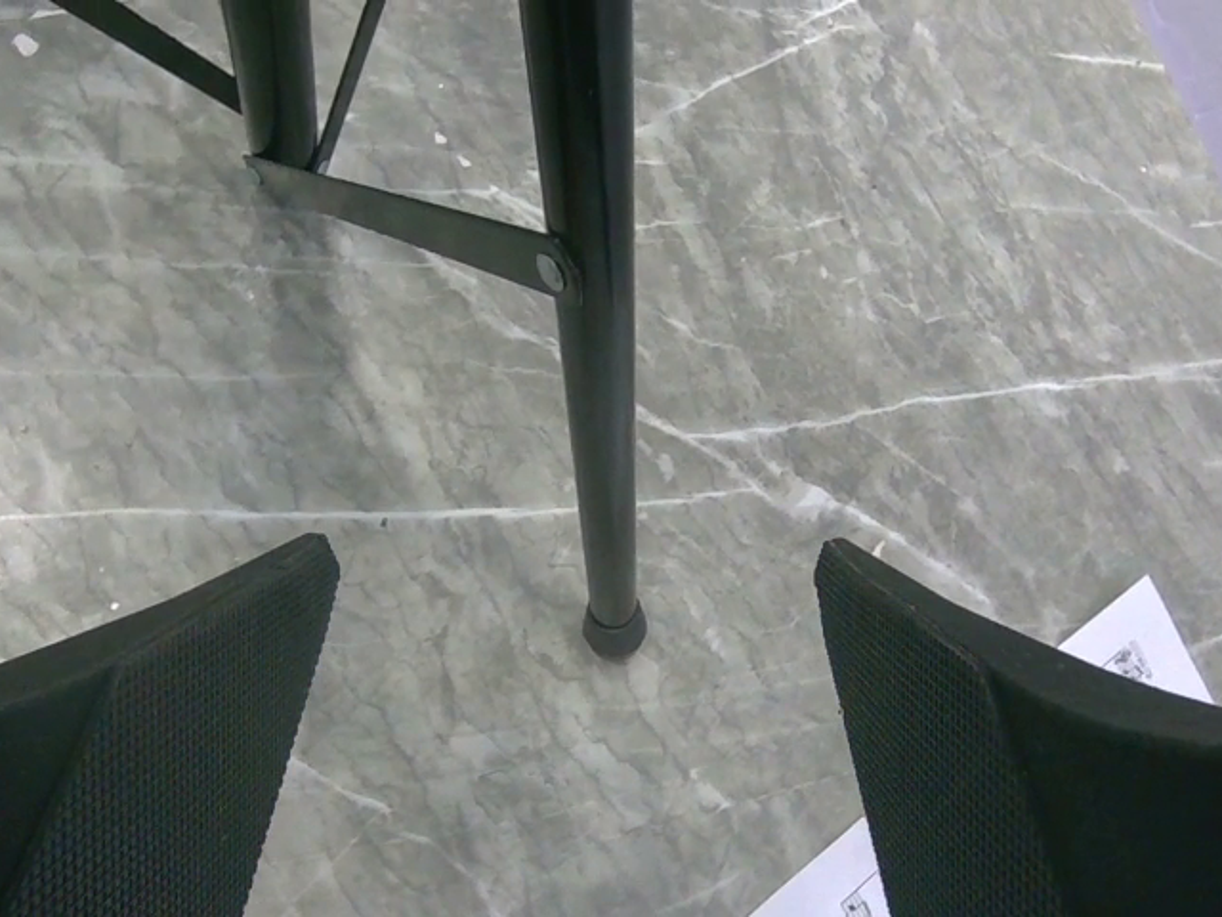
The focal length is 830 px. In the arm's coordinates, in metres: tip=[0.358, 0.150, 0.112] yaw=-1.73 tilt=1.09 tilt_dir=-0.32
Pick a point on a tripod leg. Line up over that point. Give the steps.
Tripod leg: pixel (589, 58)
Where the gripper would land: (481, 582)
Error right in the image ~ -0.013 m, after correcting for the viewing angle (in raw pixels, the point is right of the landing spot)
Error up in the image ~ 0.055 m
Image right, in the arm's axes = (cos(yaw), sin(yaw)) = (cos(-1.73), sin(-1.73)) = (-0.159, -0.987)
Image up, in the arm's axes = (-sin(yaw), cos(yaw)) = (0.987, -0.159)
Move = error right * image right + error up * image up = -0.013 * (-0.159, -0.987) + 0.055 * (0.987, -0.159) = (0.056, 0.004) m
Target = tip + move = (0.358, 0.150) + (0.056, 0.004) = (0.414, 0.154) m
Distance to move = sqrt(0.056**2 + 0.004**2) = 0.056 m
Lined up to begin with (within 0.02 m)? 0.056 >= 0.02, so no
